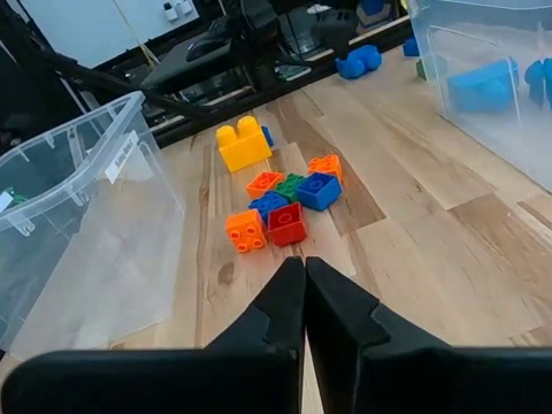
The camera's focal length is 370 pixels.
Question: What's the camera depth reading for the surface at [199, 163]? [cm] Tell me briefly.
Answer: 59.4 centimetres or so.

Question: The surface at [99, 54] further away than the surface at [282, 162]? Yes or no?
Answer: yes

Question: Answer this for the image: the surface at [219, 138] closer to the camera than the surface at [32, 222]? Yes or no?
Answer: no

